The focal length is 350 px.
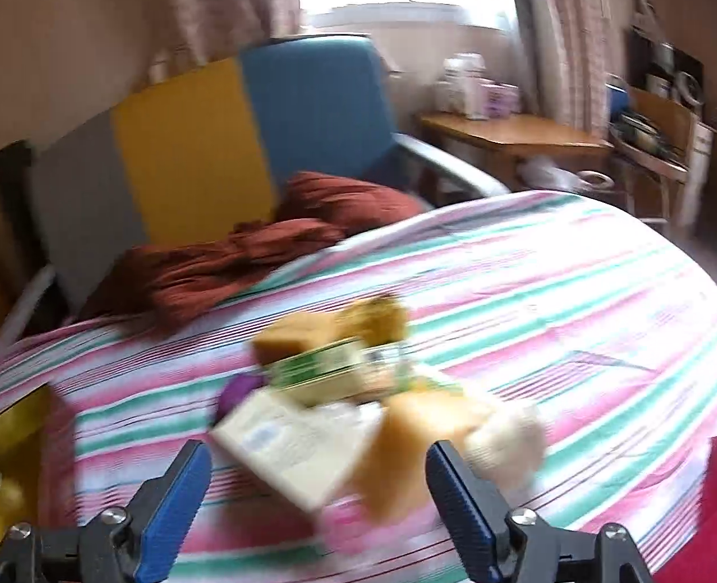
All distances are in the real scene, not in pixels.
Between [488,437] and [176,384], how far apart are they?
299 mm

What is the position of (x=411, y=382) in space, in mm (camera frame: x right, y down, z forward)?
(43, 71, 275)

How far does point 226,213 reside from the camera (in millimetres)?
909

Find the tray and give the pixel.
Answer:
(9,441)

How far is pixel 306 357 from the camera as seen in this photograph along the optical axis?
0.864 feet

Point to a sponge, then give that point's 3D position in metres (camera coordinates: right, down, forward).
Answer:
(411, 441), at (0.024, 0.062, 0.139)

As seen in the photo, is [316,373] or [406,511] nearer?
[406,511]

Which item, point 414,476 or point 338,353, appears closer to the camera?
point 414,476

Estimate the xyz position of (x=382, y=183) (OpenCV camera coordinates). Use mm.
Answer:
(75, -314, 990)

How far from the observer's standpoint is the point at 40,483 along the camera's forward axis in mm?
170

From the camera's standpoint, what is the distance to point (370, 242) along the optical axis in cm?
48.0

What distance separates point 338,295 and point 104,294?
1.232ft

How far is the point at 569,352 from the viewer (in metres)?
0.303

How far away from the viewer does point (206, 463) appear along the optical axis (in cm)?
9.7

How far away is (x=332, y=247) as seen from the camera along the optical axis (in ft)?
1.546

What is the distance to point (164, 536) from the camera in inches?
2.39

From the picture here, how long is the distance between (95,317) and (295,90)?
745 millimetres

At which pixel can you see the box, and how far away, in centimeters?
[290, 447], 20.4 centimeters

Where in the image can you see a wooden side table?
[509,136]

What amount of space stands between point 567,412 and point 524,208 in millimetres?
389

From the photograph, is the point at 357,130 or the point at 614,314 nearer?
the point at 614,314
